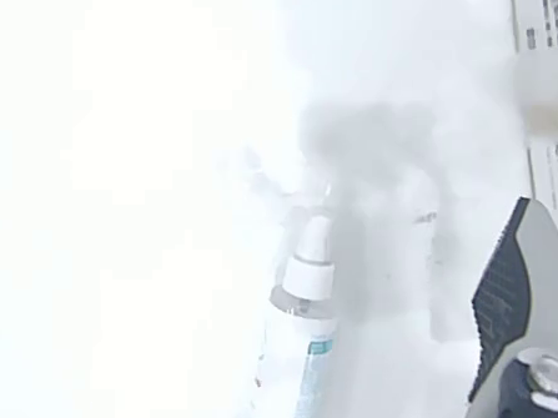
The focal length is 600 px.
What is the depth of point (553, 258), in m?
0.106
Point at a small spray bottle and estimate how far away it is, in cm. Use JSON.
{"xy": [293, 371], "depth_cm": 32.0}
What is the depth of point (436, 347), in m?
0.351
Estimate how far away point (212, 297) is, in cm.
35.6
